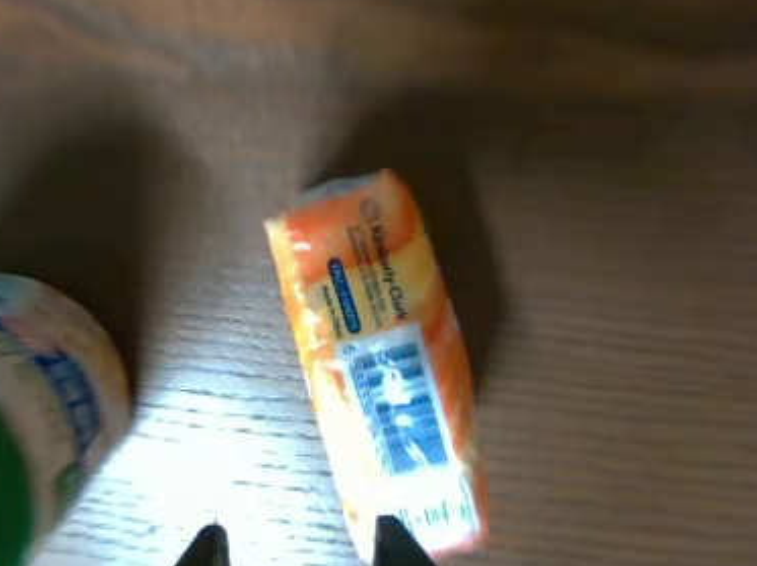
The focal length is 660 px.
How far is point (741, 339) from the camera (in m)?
0.165
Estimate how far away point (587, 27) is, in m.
0.150
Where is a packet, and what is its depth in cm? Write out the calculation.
Position in the image: (364, 295)
Edges: (333, 183), (439, 552)
Size in the image = sqrt((439 - 333)^2 + (552 - 183)^2) = 384 px
Real size: about 7.4 cm
Distance from the camera = focal length * real size / size in the image = 660 * 7.4 / 384 = 12.7 cm
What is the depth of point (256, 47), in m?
0.158
